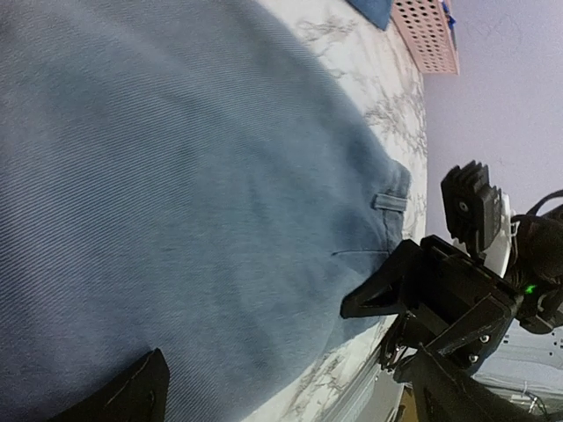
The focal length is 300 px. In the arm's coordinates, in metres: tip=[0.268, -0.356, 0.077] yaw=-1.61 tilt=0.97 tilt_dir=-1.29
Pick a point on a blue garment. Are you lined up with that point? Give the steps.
Blue garment: at (194, 213)
Spot straight below the gripper: (187, 320)
Error right in the picture ≈ 0.012 m
Error up in the picture ≈ 0.049 m
Picture right, in the arm's axes = (cos(yaw), sin(yaw)) = (cos(-1.61), sin(-1.61)) = (-0.039, -0.999)
Picture up, in the arm's axes = (-sin(yaw), cos(yaw)) = (0.999, -0.039)
Move = error right × picture right + error up × picture up = 0.012 × (-0.039, -0.999) + 0.049 × (0.999, -0.039) = (0.048, -0.014) m
New position = tip + move = (0.268, -0.356) + (0.048, -0.014) = (0.316, -0.370) m
Length of the move = √(0.048² + (-0.014)²) = 0.050 m
Lined up (within 0.02 m)? 0.050 ≥ 0.02, so no
